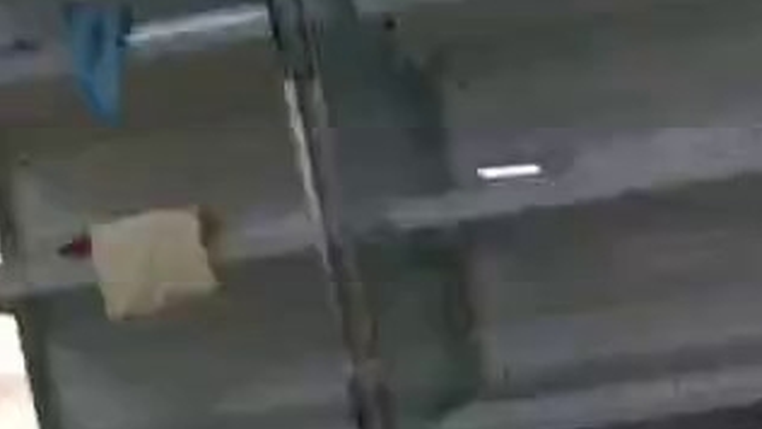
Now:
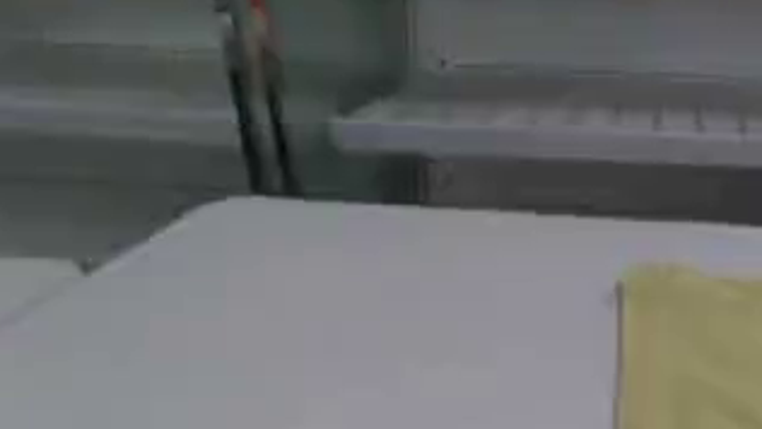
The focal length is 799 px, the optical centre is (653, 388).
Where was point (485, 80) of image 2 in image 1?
[542, 377]
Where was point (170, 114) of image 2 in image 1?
out of view
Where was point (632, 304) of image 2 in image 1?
out of view
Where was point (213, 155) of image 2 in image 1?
out of view
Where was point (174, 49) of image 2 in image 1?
[308, 399]
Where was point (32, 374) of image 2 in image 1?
out of view
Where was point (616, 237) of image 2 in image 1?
out of view
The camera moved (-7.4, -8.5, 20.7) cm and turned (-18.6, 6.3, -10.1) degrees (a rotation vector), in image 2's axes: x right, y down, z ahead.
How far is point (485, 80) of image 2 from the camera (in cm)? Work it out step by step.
In image 1: (542, 377)
Lens distortion: small
With the camera's turn undone = (542, 377) rotated by (18.6, -6.3, 10.1) degrees = (468, 75)
Parallax in x = 468 - 485 = -17 px
Pixels from centre = 468 - 653 = -185 px
Depth = (focal length * move right - pixels from centre * move ahead) / parallax = (799 * (-7.4) - (-185) * 20.7) / (-17) = (-5912.6 - (-3829.5)) / (-17) = -2083.1 / (-17) = 122.5 cm
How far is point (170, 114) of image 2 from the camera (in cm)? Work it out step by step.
In image 1: out of view, so can't triangulate
Depth ≈ 101.8 cm
